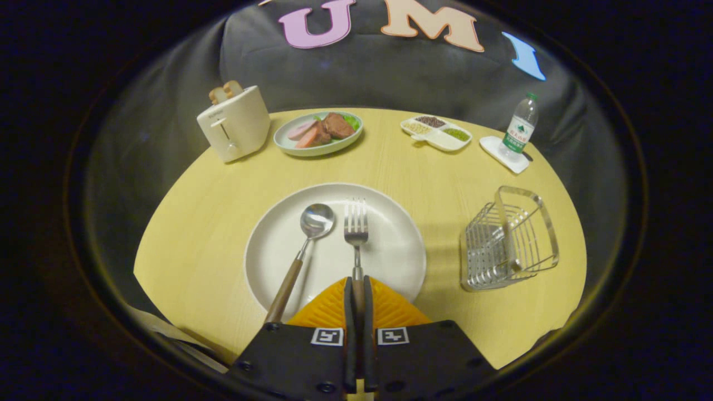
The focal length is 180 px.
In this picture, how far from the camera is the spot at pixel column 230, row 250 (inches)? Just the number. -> 8.8
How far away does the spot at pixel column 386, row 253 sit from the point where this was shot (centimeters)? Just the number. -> 20.8
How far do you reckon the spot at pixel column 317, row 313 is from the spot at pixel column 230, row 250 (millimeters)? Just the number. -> 222
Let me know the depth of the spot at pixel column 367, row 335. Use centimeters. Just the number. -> 6.8
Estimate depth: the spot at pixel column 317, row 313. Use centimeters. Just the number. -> 8.7
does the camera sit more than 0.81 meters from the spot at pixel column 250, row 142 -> no
